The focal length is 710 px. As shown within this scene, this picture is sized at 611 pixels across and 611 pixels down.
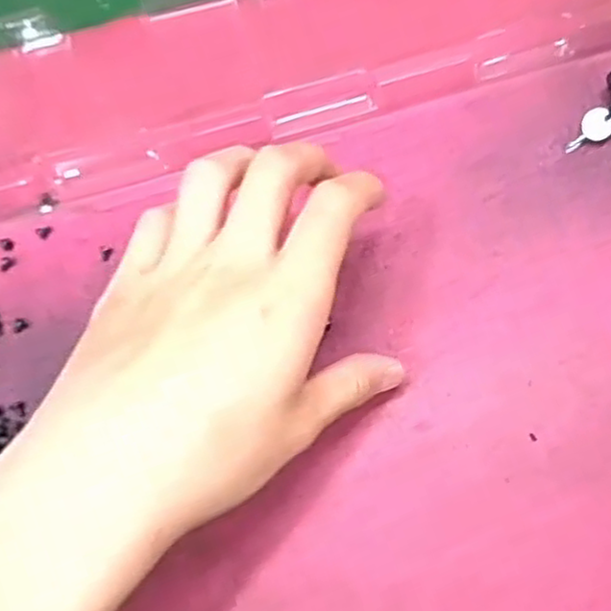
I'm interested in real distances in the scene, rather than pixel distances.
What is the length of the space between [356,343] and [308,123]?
0.108 m

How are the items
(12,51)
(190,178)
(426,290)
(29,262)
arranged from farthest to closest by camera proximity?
(12,51)
(29,262)
(426,290)
(190,178)

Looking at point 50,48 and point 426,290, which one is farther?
point 50,48

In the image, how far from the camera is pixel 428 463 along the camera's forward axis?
287 millimetres

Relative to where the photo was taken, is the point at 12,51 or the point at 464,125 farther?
the point at 12,51

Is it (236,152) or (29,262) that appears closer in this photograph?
(236,152)

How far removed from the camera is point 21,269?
0.345 m

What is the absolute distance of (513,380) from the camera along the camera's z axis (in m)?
0.291

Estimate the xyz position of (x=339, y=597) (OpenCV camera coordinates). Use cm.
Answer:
(1.4, 11.4, 27.6)

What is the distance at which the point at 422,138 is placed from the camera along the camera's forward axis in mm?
330

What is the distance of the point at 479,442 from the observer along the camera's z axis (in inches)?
11.23

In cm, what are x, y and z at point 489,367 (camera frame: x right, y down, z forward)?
(7.9, 2.7, 29.4)

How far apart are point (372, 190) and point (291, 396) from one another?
0.083m

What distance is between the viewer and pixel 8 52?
0.382 metres

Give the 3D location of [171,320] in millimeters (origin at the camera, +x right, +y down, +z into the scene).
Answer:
(-39, 5, 229)

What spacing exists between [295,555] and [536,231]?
0.570ft

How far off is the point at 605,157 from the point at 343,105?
126mm

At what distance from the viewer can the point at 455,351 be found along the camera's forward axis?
0.300m

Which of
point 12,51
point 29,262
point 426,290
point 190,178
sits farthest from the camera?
point 12,51

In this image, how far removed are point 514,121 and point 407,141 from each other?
0.052m

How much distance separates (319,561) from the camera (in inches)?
11.06

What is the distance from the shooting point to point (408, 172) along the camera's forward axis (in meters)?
0.327

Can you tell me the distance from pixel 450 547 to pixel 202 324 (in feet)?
0.448
